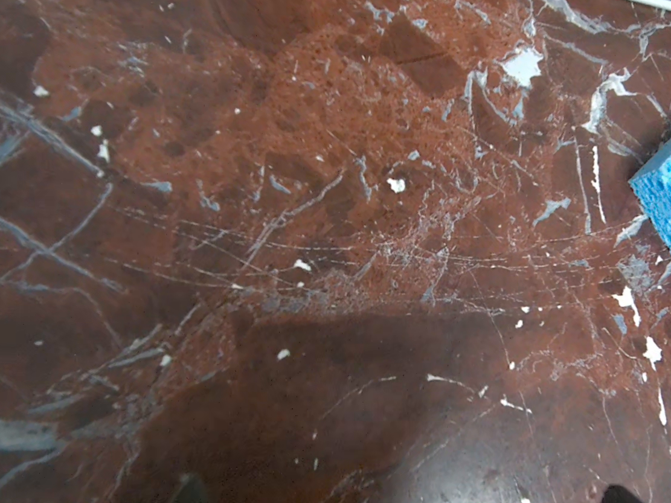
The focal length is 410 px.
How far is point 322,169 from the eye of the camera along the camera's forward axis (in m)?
0.14

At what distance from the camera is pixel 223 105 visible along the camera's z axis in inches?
5.32

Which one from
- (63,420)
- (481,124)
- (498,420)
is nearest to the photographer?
(63,420)

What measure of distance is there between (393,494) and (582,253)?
0.11m

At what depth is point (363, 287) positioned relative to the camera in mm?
133

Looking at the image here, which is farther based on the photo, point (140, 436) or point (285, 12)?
point (285, 12)

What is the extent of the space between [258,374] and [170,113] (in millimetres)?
76

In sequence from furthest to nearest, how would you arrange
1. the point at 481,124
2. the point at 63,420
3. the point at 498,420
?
1. the point at 481,124
2. the point at 498,420
3. the point at 63,420

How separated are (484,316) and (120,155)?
0.12 metres

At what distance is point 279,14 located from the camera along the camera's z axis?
0.475 ft

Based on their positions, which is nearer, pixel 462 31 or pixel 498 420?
pixel 498 420

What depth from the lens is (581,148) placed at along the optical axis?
0.16 meters

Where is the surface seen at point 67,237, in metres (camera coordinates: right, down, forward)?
(-0.069, -0.003, 0.120)

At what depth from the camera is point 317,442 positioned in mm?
121

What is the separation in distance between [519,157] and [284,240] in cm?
9.7

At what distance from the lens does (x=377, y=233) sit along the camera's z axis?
137 mm

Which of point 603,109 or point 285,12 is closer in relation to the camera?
point 285,12

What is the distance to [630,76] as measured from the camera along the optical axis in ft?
0.58

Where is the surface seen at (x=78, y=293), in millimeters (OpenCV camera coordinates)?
(-65, 11, 118)

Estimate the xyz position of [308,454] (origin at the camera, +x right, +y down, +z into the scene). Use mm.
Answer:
(-7, 57, 120)

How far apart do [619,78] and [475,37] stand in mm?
76

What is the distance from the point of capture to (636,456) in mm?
141

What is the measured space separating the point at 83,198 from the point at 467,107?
5.03 inches
